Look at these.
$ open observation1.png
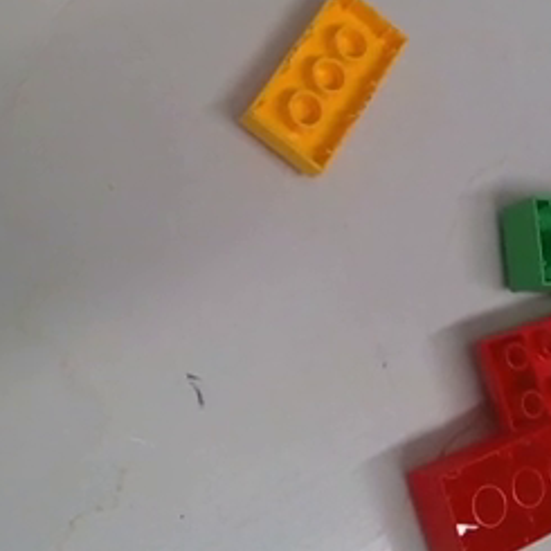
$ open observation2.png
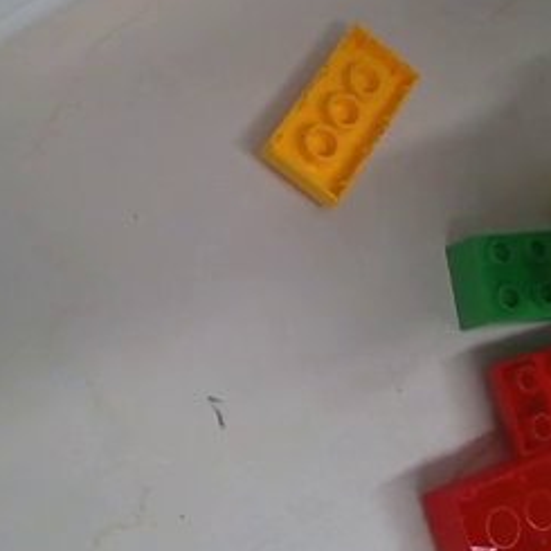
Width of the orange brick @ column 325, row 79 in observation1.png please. 0.032 m.
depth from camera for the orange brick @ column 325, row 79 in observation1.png 0.302 m.
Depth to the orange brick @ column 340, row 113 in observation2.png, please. 0.315 m.
